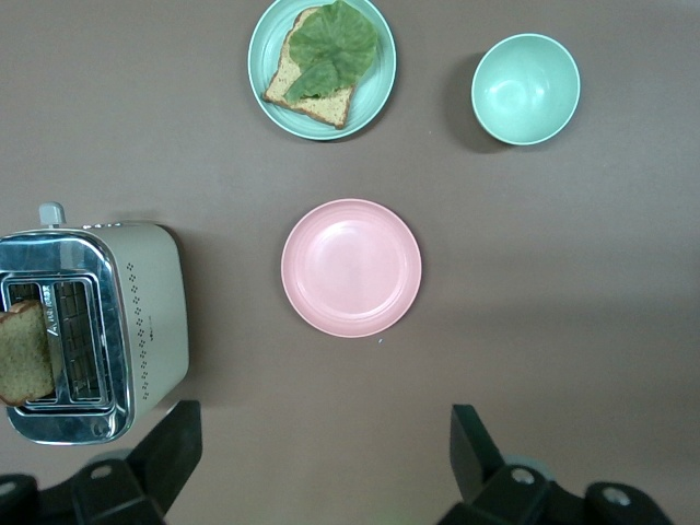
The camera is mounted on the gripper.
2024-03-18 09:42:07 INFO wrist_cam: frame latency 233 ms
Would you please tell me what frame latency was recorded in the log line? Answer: The recorded frame latency was 233 ms.
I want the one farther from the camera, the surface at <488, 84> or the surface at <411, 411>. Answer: The surface at <411, 411>.
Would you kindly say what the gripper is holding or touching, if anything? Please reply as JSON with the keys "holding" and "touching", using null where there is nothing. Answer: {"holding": null, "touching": null}
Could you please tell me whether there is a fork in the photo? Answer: No, there isn't.
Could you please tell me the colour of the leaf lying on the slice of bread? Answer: Green
